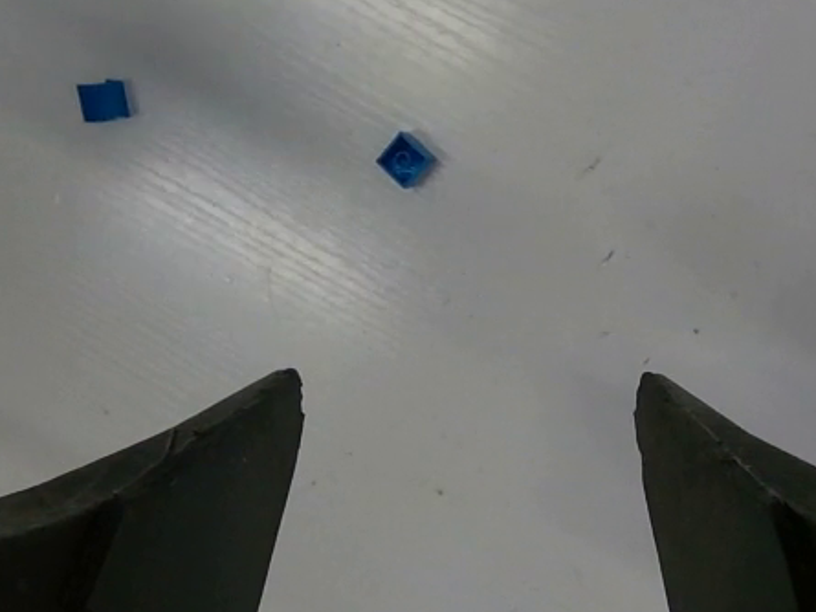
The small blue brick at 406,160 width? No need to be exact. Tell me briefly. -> 18 millimeters, roughly.
